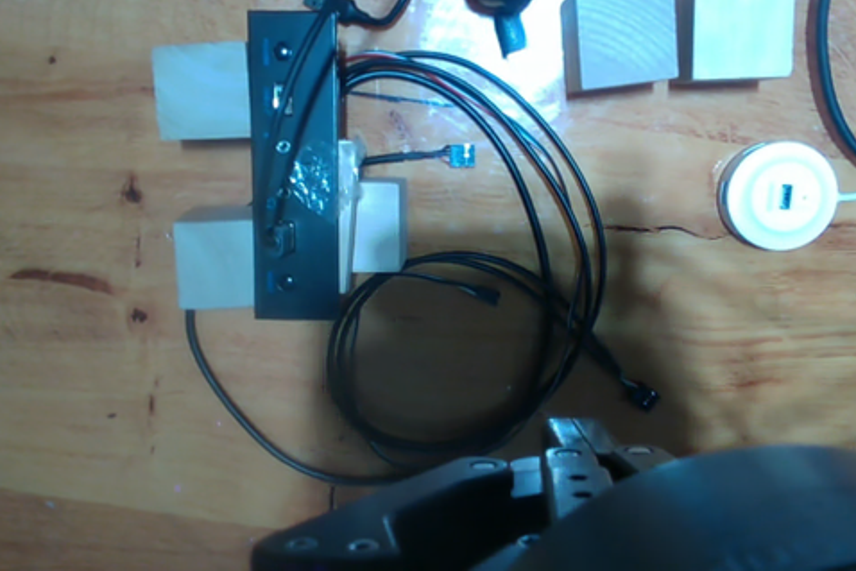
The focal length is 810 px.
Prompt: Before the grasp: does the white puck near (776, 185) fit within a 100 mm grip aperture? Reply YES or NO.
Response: YES

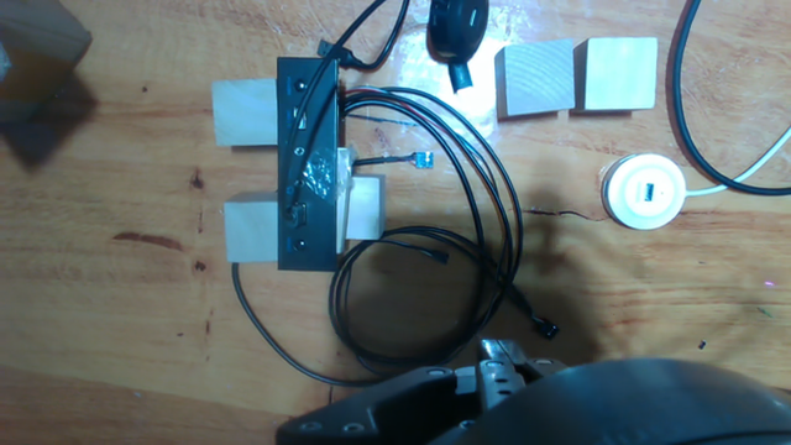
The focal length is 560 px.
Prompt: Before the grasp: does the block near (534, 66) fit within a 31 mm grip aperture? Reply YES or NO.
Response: NO

